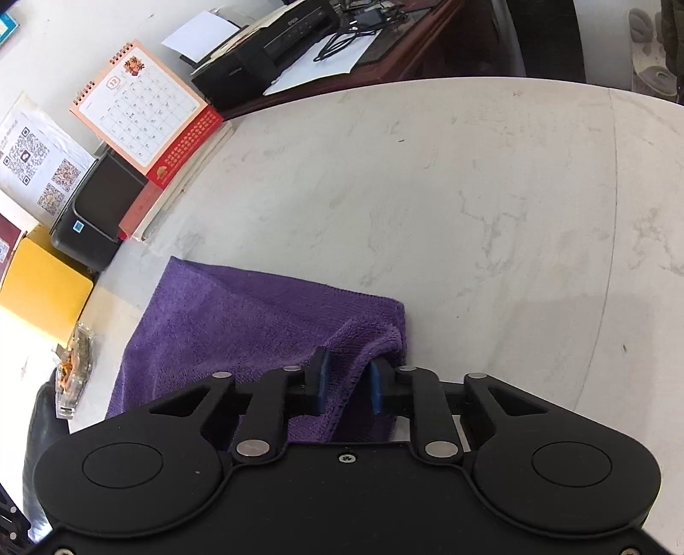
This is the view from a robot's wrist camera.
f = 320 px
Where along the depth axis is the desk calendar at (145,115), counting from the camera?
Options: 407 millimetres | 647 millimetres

407 millimetres

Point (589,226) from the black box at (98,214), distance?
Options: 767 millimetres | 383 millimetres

767 millimetres

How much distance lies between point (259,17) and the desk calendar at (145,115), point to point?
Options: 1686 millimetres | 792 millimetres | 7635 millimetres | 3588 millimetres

792 millimetres

